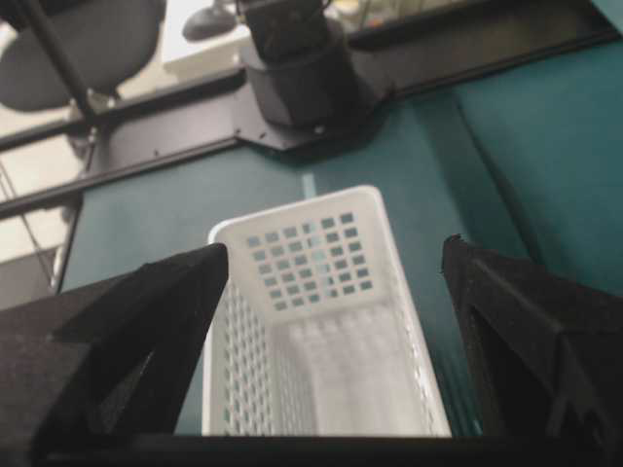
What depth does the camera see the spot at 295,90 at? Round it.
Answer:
around 71 centimeters
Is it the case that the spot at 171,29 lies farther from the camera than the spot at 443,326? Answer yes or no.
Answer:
yes
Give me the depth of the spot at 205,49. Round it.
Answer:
around 110 centimeters
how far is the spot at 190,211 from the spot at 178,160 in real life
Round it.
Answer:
around 10 centimeters
